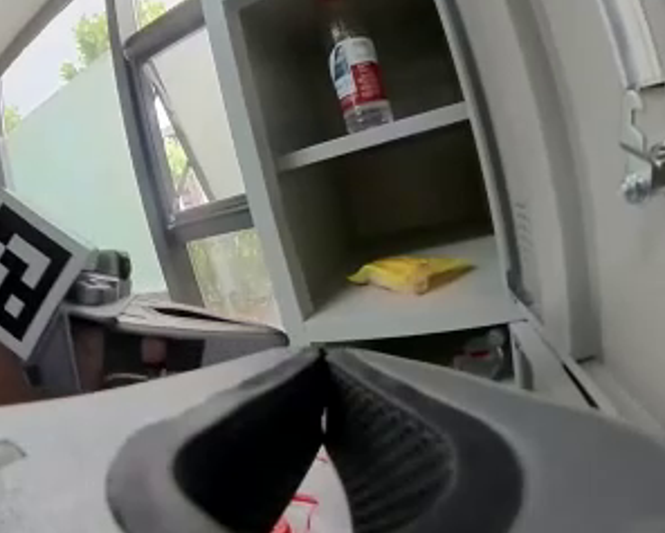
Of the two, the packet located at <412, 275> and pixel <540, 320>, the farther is the packet located at <412, 275>.
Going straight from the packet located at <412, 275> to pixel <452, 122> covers 19.0 centimetres.
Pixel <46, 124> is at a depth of 159.3 centimetres.
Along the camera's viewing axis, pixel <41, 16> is 134.3 centimetres out.
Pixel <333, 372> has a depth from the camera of 10.6 centimetres.
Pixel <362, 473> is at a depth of 10.0 centimetres.
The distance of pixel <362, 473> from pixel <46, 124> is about 249.8 centimetres.
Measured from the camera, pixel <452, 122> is 35.6 centimetres away.
